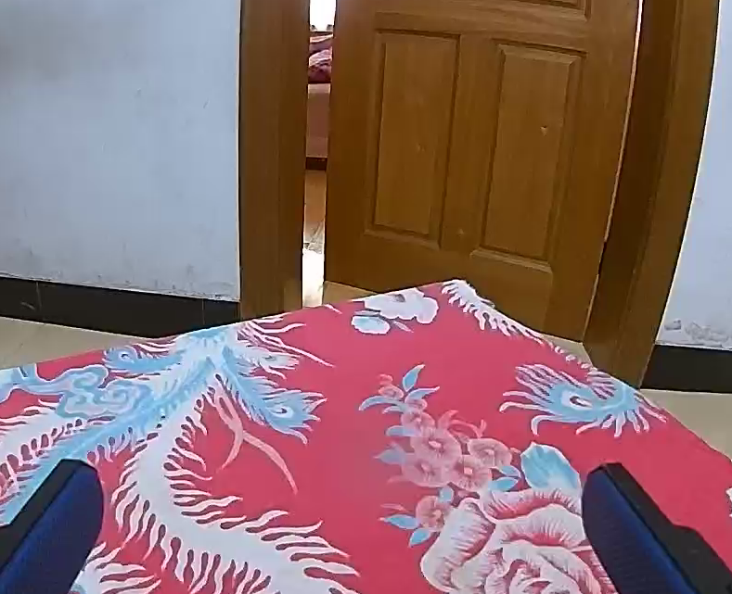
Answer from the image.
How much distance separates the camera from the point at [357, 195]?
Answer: about 159.9cm
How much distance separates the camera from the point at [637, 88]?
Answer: about 116.7cm
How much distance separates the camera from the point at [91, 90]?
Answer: about 111.7cm
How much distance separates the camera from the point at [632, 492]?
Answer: about 9.4cm
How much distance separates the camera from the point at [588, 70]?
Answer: about 123.0cm
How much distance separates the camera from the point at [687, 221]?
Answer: about 112.3cm
